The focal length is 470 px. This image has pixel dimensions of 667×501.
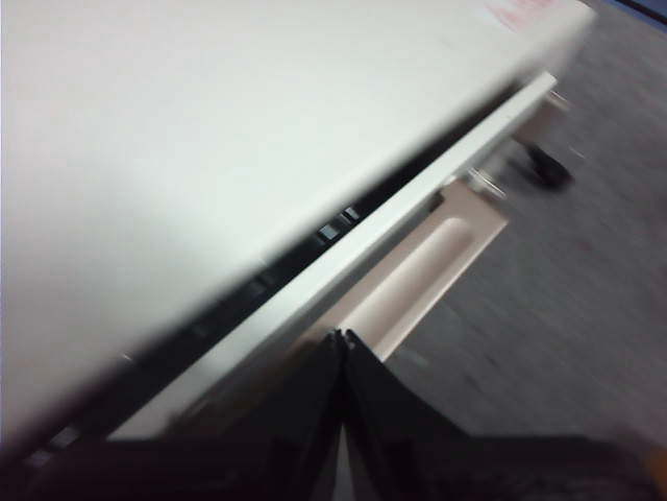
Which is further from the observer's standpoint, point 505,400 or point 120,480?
point 505,400

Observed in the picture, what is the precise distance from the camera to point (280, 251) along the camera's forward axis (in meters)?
0.145

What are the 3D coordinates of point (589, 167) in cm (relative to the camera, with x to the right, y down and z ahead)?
(25.8, -8.7, 49.5)

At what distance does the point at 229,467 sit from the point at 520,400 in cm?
33.2

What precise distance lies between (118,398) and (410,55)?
16.8 cm

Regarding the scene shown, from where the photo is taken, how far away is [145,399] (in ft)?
0.400

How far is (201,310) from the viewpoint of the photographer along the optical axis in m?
0.131

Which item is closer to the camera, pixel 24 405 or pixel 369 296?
pixel 24 405

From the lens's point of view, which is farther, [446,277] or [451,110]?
[451,110]

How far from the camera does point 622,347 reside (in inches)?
14.90

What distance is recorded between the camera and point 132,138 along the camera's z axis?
0.157 meters

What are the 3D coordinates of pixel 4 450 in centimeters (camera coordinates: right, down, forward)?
(-7.6, 4.5, 10.7)

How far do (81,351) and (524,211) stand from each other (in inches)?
16.18

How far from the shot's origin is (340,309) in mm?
147

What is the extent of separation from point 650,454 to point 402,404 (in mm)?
339

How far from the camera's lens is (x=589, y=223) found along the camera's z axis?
45.0cm

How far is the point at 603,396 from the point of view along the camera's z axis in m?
0.353
